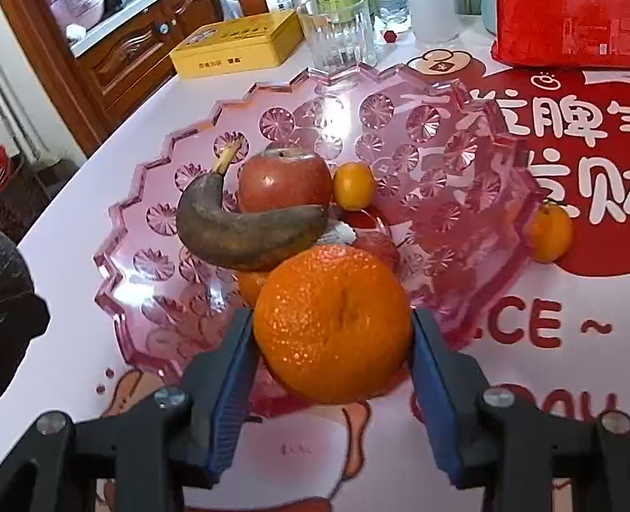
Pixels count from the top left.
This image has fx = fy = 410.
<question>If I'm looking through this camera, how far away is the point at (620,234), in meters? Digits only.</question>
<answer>0.229</answer>
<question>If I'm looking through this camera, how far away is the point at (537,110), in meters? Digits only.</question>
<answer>0.327</answer>
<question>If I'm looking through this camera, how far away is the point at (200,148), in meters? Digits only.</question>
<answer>0.318</answer>
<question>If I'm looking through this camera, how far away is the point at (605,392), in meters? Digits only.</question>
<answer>0.176</answer>
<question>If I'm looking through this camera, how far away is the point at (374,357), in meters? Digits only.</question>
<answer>0.098</answer>
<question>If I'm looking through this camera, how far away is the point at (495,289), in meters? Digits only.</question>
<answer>0.166</answer>
